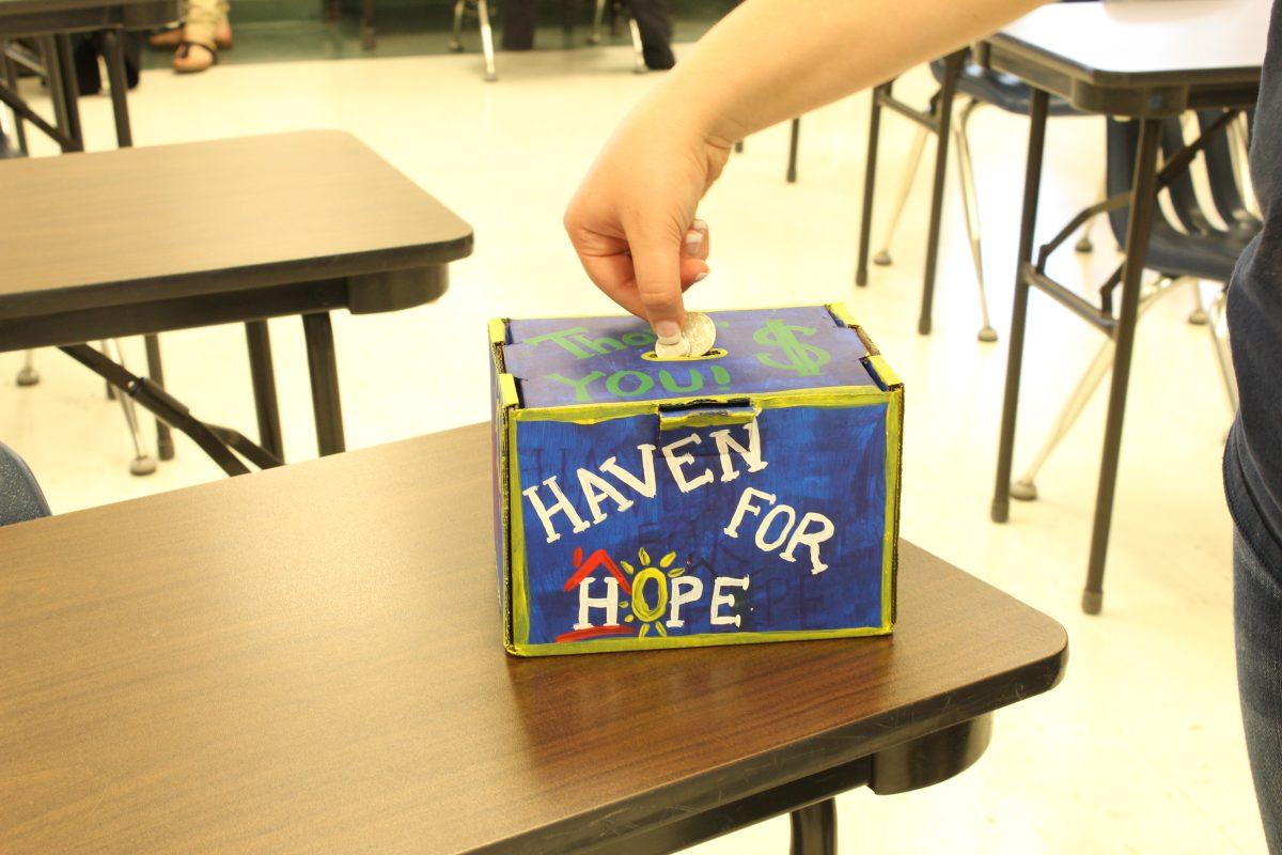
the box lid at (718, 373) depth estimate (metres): 1.297
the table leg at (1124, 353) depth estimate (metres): 2.445
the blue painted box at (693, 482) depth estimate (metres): 1.277
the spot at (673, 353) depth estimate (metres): 1.317
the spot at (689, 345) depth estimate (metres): 1.320
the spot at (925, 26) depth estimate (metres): 1.267
